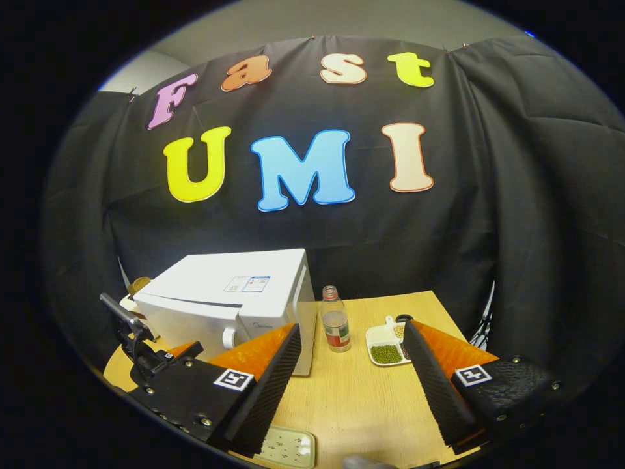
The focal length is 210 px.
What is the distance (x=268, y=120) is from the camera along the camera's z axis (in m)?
0.655

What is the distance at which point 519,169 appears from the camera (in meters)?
0.418

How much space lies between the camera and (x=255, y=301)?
33.6 centimetres

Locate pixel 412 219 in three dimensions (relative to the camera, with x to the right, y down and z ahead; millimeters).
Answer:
(351, -64, 677)

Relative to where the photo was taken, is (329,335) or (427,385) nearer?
(427,385)

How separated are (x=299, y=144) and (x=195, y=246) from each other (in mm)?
608

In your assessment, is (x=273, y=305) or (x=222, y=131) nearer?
(x=273, y=305)

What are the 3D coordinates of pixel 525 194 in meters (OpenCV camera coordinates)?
(0.711, -0.170, 0.416)

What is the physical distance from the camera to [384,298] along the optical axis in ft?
2.148

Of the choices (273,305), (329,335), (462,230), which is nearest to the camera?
(273,305)

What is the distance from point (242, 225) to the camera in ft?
2.459

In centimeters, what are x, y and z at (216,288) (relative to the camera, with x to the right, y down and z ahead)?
(-20.5, 12.3, 39.2)

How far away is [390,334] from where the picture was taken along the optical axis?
0.461 meters

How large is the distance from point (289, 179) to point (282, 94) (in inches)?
15.71

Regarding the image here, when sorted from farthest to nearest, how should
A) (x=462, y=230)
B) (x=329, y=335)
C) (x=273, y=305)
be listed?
(x=462, y=230) → (x=329, y=335) → (x=273, y=305)

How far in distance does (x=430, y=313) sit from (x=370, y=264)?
29.9 centimetres

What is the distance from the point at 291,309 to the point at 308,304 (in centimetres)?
15.2

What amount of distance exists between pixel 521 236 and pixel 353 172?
653 millimetres

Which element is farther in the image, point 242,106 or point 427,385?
point 242,106

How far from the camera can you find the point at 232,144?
0.681 m

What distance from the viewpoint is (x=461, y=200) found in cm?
61.7

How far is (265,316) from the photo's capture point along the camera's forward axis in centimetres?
30.0

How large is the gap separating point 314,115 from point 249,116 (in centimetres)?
25.0
